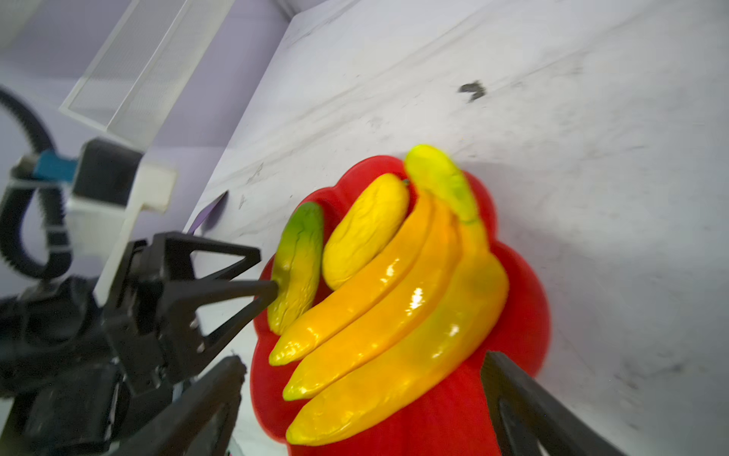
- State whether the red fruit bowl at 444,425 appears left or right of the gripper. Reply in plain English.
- With the gripper as reference, the red fruit bowl at 444,425 sits to the right.
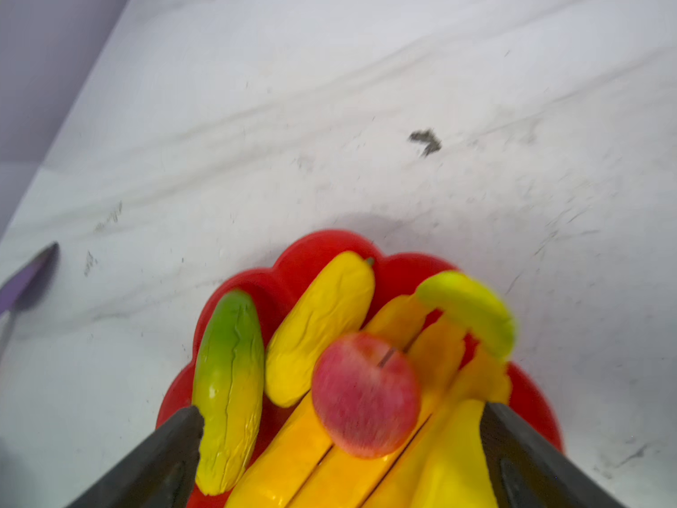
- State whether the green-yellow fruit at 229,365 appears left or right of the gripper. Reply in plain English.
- With the gripper as reference, the green-yellow fruit at 229,365 sits to the left.
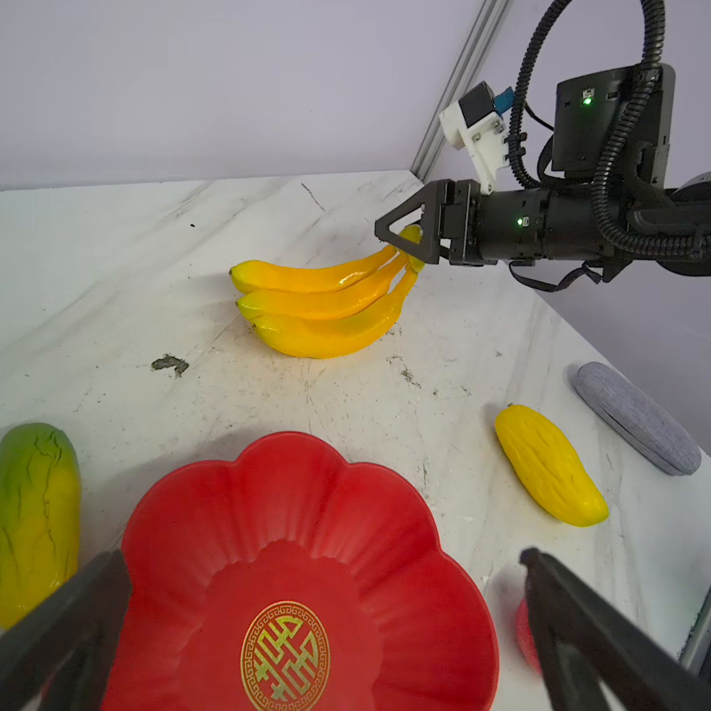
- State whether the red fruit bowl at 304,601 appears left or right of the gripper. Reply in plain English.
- With the gripper as reference, the red fruit bowl at 304,601 sits to the left.
